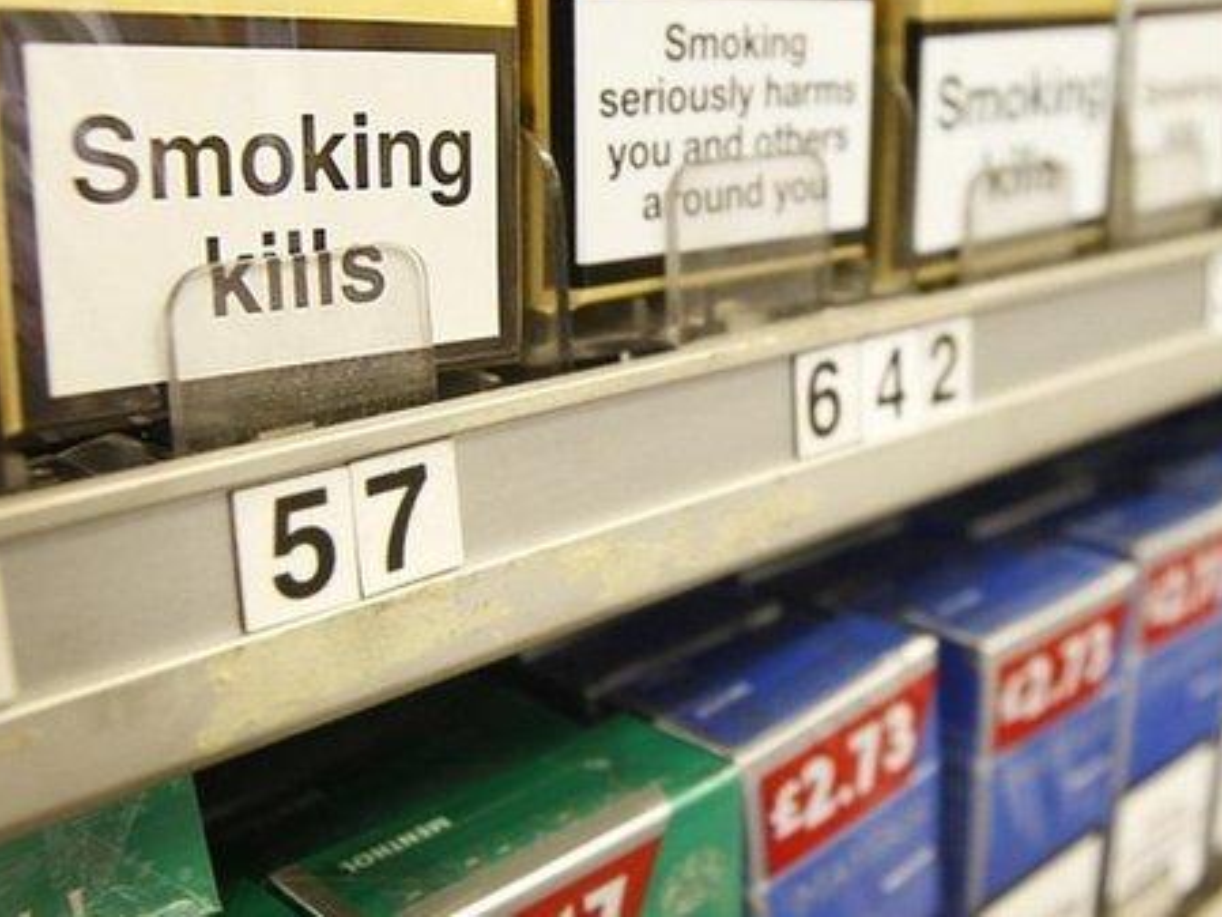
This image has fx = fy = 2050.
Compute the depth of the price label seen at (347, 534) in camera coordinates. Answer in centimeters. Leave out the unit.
21.6

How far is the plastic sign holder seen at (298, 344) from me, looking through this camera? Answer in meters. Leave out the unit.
0.217

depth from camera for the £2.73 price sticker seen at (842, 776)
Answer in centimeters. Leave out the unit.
29.9

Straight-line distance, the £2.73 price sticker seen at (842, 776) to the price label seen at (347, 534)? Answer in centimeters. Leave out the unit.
10.6

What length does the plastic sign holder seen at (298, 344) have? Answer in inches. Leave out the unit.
1.1

